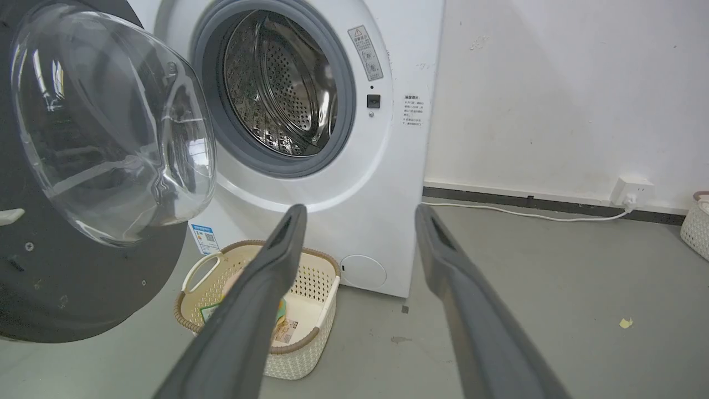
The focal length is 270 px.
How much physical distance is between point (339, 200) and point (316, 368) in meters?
0.34

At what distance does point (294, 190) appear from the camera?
0.60 meters

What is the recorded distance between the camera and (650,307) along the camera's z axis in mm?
624

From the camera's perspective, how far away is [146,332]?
61.9cm

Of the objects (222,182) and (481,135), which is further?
(481,135)

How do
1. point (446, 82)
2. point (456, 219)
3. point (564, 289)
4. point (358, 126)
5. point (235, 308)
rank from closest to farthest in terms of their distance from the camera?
point (235, 308) → point (358, 126) → point (564, 289) → point (446, 82) → point (456, 219)

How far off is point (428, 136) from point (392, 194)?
0.13 meters

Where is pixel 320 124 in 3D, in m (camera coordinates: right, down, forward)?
(-0.108, -0.239, 0.903)

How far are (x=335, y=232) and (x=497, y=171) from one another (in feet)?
2.26

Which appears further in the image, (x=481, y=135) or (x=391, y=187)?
(x=481, y=135)

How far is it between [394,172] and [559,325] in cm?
54.0

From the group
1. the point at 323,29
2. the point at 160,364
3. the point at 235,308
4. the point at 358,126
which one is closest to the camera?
the point at 235,308

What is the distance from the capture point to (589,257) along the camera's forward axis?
78.2 centimetres

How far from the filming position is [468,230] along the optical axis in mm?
916

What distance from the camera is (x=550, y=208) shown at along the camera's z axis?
976 mm

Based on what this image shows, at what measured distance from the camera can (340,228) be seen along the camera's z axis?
0.59 m

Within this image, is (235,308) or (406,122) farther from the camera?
(406,122)

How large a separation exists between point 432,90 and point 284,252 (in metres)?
0.39

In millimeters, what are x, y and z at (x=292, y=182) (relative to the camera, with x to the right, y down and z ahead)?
(-130, -30, 587)

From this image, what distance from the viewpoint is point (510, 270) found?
0.76 m

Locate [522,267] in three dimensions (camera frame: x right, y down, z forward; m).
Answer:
(0.483, 0.202, 0.763)

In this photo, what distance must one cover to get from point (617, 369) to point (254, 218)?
83.9cm

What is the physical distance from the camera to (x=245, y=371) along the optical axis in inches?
2.30
